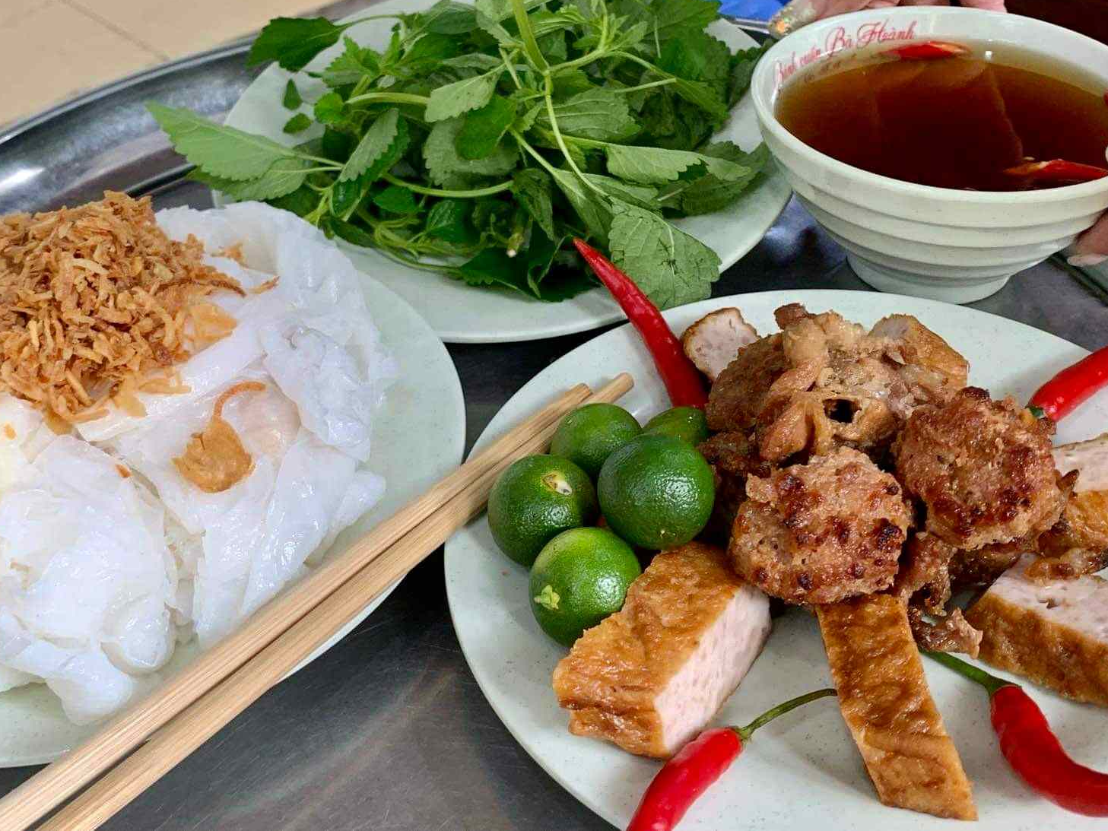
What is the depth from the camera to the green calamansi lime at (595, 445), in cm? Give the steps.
Opposite edges: (621, 407), (568, 460)
Actual size parallel to the image plane ~ 2.1 cm
Size in the image = sqrt((621 - 568)**2 + (460 - 407)**2) = 75 px
Focal length ~ 1030 px
Distance = focal length * actual size / size in the image = 1030 * 2.1 / 75 = 28.8 cm
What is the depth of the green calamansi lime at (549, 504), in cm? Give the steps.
Opposite edges: (492, 536), (584, 471)
Actual size parallel to the image plane ~ 2.9 cm
Size in the image = sqrt((584 - 492)**2 + (536 - 471)**2) = 113 px
Distance = focal length * actual size / size in the image = 1030 * 2.9 / 113 = 26.4 cm
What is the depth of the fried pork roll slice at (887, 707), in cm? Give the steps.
Opposite edges: (859, 597), (938, 817)
Actual size parallel to the image plane ~ 5.1 cm
Size in the image = sqrt((938 - 859)**2 + (817 - 597)**2) = 234 px
Distance = focal length * actual size / size in the image = 1030 * 5.1 / 234 = 22.4 cm
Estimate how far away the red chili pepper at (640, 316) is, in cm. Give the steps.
Opposite edges: (582, 240), (686, 406)
Actual size parallel to the image plane ~ 6.2 cm
Size in the image = sqrt((686 - 582)**2 + (406 - 240)**2) = 196 px
Distance = focal length * actual size / size in the image = 1030 * 6.2 / 196 = 32.6 cm
